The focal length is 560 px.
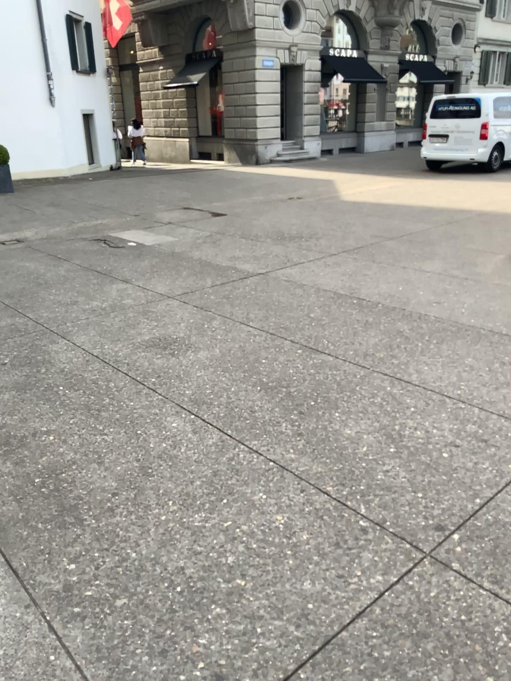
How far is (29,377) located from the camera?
346 cm

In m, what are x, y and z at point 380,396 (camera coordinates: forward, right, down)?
(3.08, 0.69, 0.35)

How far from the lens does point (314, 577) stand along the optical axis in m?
1.90

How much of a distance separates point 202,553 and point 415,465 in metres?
1.02

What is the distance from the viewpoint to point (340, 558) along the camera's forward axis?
197 cm

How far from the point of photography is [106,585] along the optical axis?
190 cm

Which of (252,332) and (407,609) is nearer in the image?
(407,609)

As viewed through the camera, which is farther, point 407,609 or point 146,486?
point 146,486

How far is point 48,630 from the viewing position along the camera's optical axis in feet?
5.70

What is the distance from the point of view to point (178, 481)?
7.97ft

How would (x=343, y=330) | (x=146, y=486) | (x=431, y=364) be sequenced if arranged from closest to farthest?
(x=146, y=486)
(x=431, y=364)
(x=343, y=330)

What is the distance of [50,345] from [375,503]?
8.58 feet

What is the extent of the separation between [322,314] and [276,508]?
233 cm

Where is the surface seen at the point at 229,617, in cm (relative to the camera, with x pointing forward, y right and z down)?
(176, -8, 89)

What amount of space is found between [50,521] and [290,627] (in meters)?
1.05

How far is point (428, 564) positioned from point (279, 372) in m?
1.64

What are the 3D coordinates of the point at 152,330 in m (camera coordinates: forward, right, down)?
(4.14, -0.76, -0.02)

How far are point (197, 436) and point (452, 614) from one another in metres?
1.41

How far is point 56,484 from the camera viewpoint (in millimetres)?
2434

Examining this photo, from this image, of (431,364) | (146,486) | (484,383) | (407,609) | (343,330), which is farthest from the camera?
(343,330)

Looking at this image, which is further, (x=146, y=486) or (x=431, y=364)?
(x=431, y=364)

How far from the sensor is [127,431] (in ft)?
9.28

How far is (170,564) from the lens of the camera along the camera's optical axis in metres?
1.98
